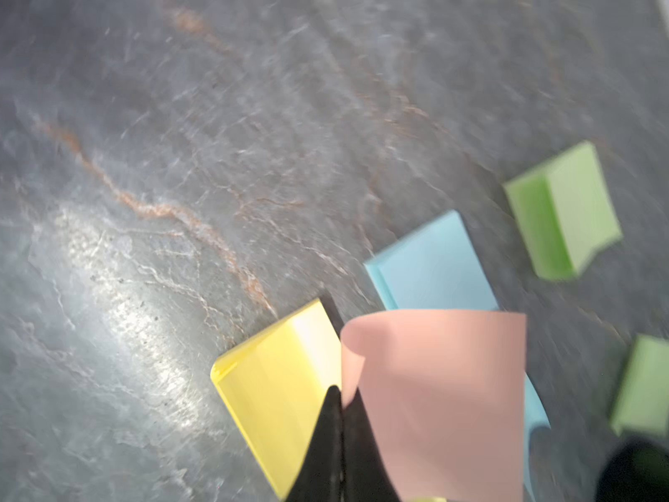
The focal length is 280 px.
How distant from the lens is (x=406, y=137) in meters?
0.203

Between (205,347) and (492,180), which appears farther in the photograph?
(492,180)

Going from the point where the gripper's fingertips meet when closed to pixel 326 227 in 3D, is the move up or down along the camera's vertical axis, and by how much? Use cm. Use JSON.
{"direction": "up", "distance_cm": 6.4}

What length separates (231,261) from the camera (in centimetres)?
18.8

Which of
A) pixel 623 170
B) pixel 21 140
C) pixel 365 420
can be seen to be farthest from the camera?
pixel 623 170

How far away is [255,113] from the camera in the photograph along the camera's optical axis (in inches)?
7.29

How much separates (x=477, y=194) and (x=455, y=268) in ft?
0.193

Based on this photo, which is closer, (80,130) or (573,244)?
(80,130)

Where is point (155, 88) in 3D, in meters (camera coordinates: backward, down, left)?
(-0.175, -0.095, 0.112)

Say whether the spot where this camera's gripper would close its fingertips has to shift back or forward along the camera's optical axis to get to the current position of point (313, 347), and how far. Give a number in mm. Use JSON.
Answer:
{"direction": "forward", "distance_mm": 91}

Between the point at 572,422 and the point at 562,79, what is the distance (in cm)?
26.9

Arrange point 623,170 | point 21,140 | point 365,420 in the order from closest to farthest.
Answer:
point 365,420, point 21,140, point 623,170

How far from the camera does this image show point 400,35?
0.650ft

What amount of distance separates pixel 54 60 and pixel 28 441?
21.2cm

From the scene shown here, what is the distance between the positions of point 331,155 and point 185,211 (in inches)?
4.03

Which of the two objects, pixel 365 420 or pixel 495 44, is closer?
pixel 365 420

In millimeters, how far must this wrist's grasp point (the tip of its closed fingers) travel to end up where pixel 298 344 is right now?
91

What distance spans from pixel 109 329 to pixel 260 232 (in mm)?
108

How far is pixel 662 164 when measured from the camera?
24.3 cm

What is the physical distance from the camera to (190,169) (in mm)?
181

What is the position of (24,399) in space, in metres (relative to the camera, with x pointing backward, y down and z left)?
(-0.173, 0.083, 0.186)

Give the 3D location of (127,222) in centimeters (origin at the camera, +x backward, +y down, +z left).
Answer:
(-17.7, -1.7, 12.9)

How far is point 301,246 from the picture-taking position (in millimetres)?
195

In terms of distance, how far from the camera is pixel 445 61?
0.205m

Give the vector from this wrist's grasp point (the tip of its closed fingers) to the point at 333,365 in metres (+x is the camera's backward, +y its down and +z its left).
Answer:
(-0.094, 0.023, 0.003)

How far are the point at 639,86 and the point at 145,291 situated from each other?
0.417 meters

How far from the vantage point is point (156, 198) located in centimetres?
17.9
